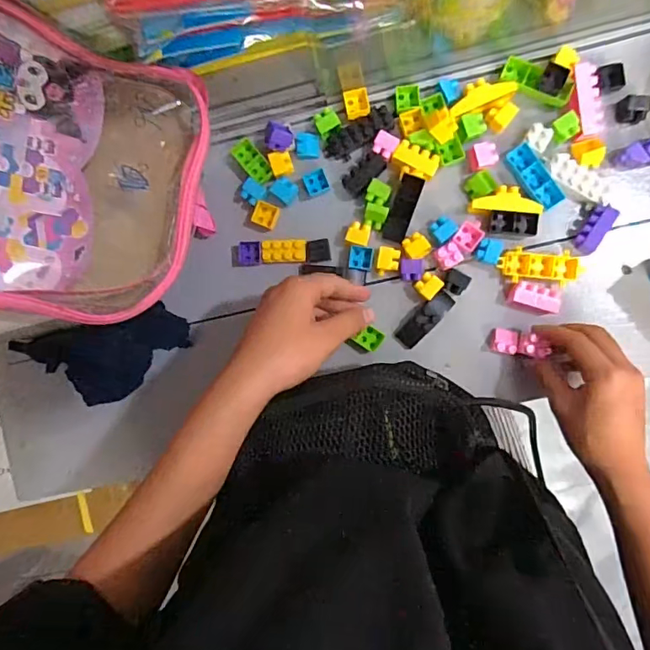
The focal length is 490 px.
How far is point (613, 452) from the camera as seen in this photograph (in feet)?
1.15

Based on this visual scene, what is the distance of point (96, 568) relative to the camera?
274mm

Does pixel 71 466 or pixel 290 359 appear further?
pixel 71 466

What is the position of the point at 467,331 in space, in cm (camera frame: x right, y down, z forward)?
(13.0, 0.6, 44.8)

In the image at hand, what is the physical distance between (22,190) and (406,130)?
0.31 m

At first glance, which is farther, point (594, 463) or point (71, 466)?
point (71, 466)

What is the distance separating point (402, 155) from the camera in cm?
42.9

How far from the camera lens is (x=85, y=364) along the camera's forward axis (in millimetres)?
458

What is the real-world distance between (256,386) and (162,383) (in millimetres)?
214

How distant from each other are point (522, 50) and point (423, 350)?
270 mm

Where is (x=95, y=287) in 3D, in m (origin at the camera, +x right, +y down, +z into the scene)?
(-0.180, -0.029, 0.387)

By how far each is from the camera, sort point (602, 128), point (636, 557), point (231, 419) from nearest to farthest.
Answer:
point (231, 419)
point (636, 557)
point (602, 128)

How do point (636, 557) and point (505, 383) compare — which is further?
point (505, 383)

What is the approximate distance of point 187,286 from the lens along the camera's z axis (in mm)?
466

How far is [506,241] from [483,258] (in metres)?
0.03

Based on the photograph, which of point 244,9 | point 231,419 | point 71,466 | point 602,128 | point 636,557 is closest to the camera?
point 231,419

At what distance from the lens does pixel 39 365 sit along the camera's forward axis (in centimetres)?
45.5

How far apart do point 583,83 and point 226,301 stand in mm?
366

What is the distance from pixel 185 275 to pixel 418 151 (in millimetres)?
240

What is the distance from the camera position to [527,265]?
0.43m

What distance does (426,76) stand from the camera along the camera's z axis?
436mm

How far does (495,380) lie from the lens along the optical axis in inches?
17.84

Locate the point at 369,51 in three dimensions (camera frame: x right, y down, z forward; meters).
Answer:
(0.039, -0.240, 0.433)
